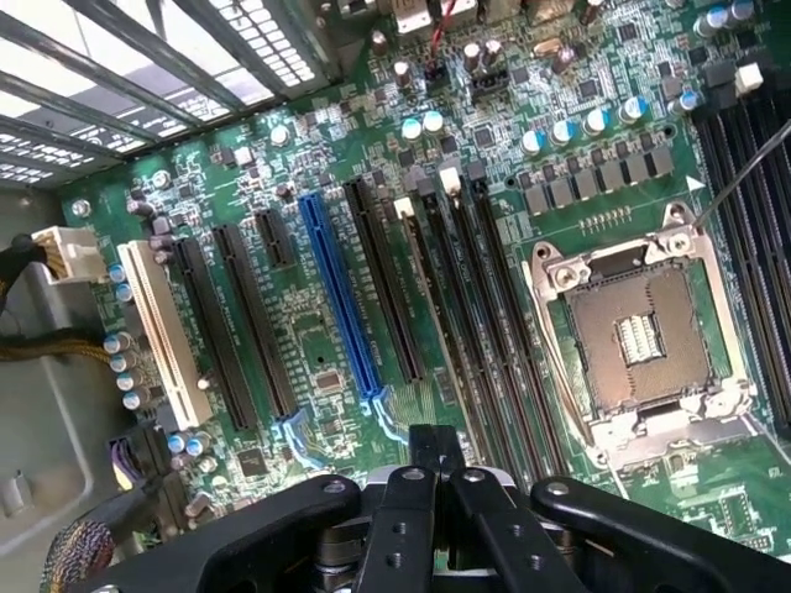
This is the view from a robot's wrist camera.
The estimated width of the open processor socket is 3 inches.
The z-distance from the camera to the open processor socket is 8 inches.
